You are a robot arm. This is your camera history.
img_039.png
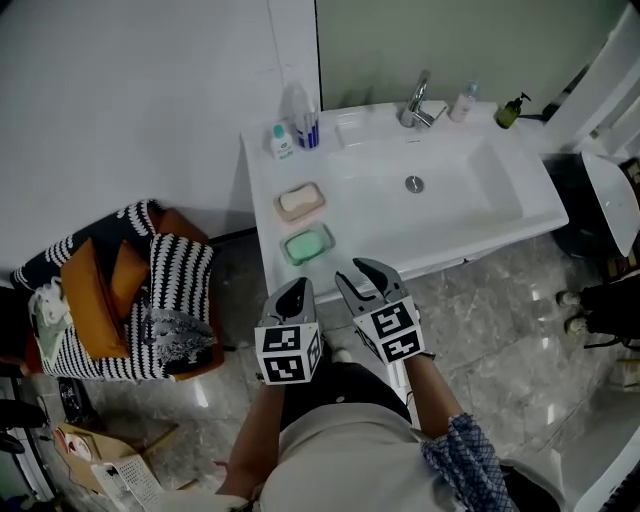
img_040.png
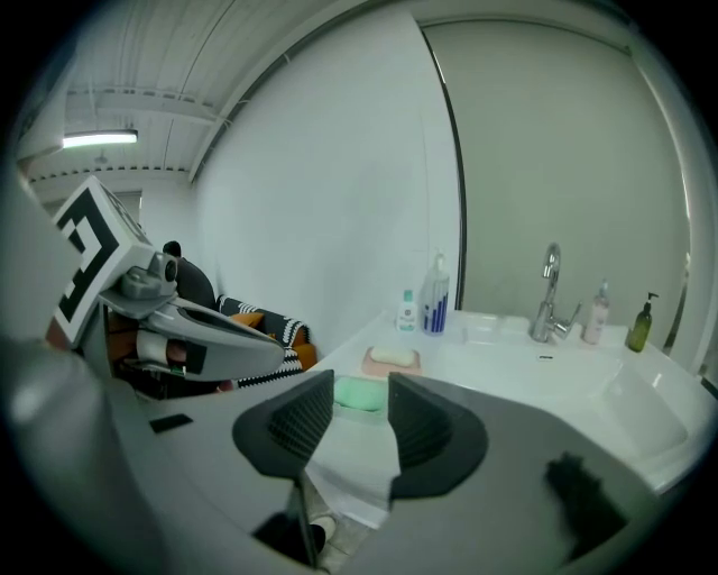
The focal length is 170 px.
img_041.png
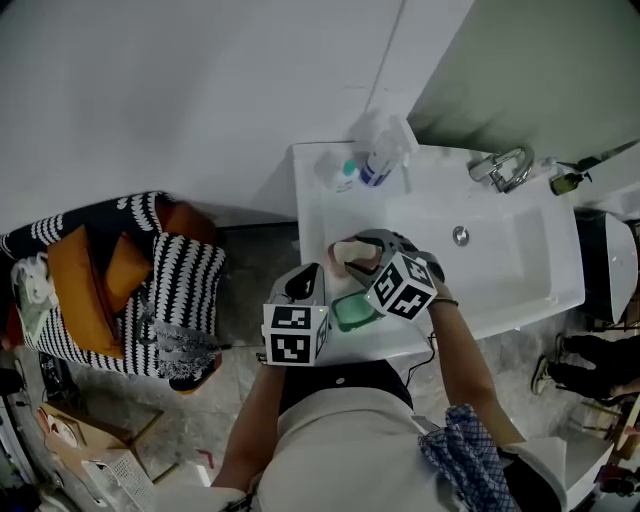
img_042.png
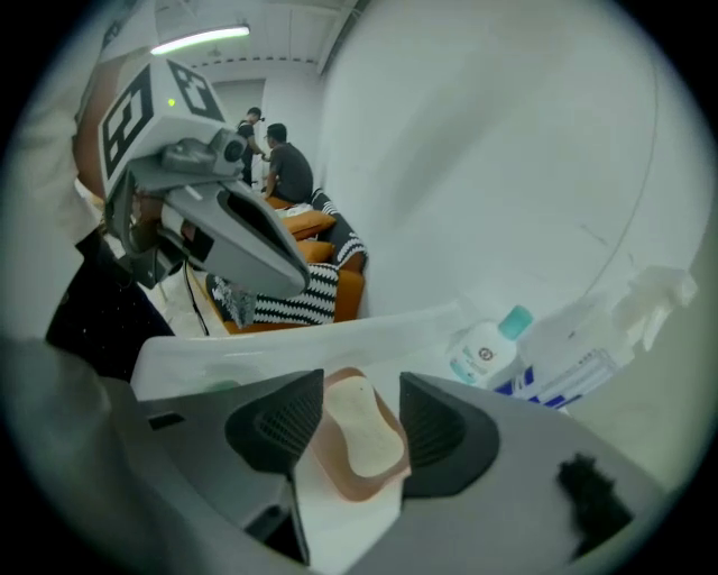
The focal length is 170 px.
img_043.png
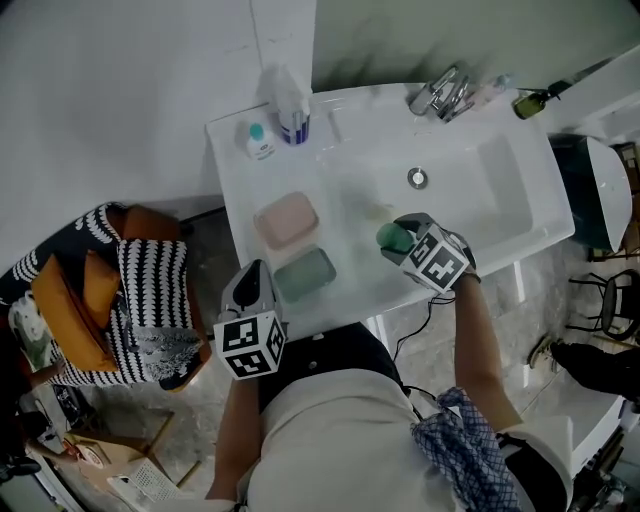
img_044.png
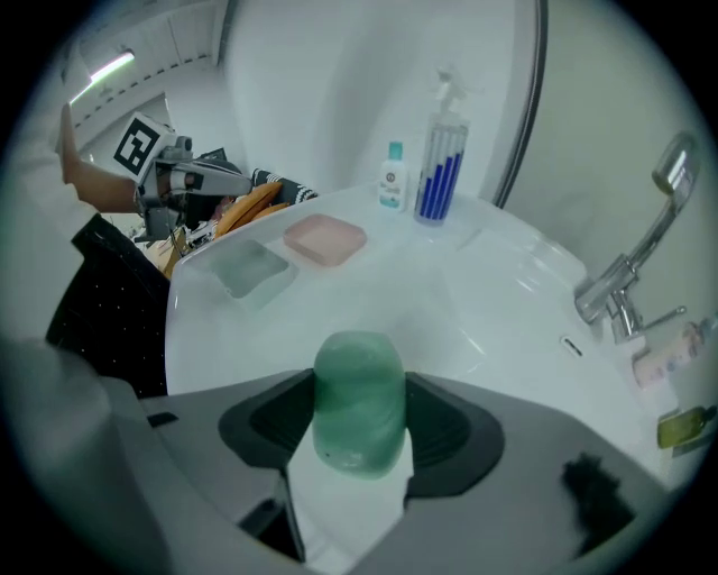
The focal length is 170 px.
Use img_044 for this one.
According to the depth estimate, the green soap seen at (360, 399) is 8 centimeters from the camera.
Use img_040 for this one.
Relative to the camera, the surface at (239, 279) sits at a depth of 129 centimeters.
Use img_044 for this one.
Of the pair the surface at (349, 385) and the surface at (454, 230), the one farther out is the surface at (454, 230).
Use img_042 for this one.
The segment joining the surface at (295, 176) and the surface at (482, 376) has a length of 204 centimeters.
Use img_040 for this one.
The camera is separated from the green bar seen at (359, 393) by 25 centimeters.
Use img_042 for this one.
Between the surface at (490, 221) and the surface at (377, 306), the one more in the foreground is the surface at (490, 221).
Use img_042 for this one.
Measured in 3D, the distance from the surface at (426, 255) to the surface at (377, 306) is 32 centimeters.
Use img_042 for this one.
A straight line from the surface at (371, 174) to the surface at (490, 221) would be 57 centimeters long.
